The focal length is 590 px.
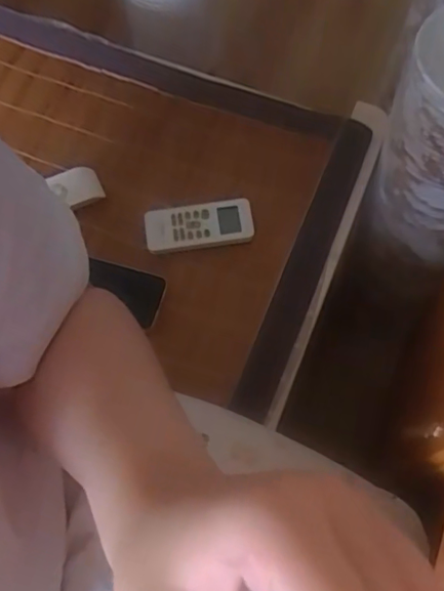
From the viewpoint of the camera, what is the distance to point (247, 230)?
729 mm

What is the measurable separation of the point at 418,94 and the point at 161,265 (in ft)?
1.125

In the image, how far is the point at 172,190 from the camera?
789 millimetres

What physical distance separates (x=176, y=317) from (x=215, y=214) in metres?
0.135

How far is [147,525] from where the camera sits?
0.619 ft

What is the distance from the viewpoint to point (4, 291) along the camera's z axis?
295mm

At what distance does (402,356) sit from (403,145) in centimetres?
45.3

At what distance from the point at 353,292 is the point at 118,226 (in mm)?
470

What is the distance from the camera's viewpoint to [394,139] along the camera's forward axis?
727mm

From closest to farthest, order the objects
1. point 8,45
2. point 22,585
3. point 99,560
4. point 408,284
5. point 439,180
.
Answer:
point 22,585 → point 99,560 → point 439,180 → point 8,45 → point 408,284

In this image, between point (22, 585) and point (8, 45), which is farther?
point (8, 45)

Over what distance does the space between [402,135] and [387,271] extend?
0.315 m

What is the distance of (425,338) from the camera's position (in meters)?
1.007

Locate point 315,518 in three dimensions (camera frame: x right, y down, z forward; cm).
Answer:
(2.6, 6.1, 15.5)

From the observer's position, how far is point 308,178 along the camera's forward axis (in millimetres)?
760

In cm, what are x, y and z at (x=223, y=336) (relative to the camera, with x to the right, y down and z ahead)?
(0.1, 5.1, 71.8)

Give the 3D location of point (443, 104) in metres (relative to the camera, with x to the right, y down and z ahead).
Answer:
(0.231, -0.197, 0.631)

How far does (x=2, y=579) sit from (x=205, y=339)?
413mm

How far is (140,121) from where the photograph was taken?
81.5 cm

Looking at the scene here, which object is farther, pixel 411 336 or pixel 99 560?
pixel 411 336

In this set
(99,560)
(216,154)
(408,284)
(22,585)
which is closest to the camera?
(22,585)

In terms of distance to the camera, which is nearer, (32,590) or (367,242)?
(32,590)

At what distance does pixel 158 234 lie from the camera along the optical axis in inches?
29.05
